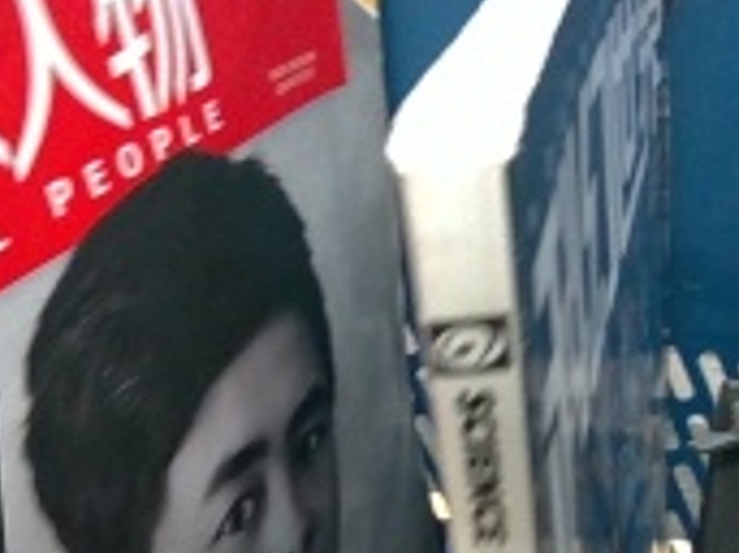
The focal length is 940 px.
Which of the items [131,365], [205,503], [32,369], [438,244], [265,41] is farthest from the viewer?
[265,41]

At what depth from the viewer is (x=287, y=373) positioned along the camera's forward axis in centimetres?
22.6

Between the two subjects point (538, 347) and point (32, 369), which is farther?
point (32, 369)

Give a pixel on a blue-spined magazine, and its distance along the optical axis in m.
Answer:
(533,390), 0.073 m

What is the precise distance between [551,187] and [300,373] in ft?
0.516

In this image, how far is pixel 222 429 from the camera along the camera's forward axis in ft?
0.663

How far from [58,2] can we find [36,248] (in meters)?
0.042

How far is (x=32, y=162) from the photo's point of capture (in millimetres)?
154

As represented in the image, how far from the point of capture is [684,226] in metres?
0.258

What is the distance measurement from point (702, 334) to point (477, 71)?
0.213 m

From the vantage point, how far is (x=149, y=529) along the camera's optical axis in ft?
0.585

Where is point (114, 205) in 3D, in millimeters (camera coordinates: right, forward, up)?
(-47, 172, 13)

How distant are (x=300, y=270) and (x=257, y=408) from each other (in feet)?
0.122

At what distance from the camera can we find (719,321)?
26.8 cm

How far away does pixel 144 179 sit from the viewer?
17.9 cm

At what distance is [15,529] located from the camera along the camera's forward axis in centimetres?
14.8

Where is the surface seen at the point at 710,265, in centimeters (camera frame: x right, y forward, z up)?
(8.9, 26.1, 0.2)

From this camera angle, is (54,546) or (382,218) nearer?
(54,546)

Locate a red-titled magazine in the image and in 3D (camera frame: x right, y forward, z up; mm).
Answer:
[6, 287], at (-59, 148, -2)
